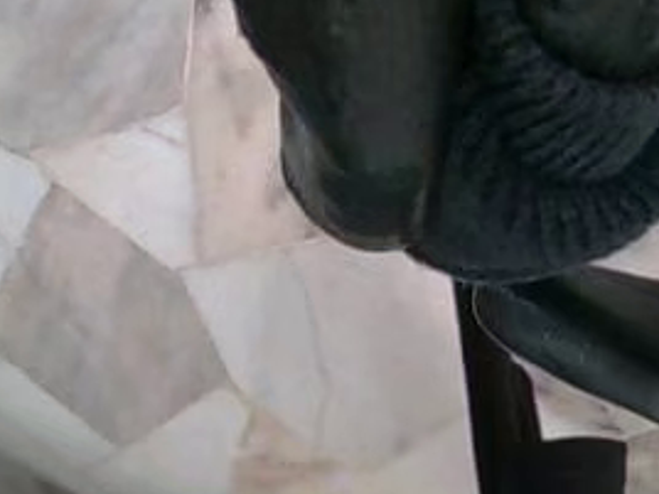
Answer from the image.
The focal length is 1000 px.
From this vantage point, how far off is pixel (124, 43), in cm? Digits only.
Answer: 102.7
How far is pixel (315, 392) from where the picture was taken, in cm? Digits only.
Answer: 99.6
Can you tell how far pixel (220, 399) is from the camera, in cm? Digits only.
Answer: 101.8
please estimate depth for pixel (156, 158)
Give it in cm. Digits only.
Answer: 98.6
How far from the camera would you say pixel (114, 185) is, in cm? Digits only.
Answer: 97.5
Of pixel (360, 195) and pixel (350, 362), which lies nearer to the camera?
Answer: pixel (360, 195)
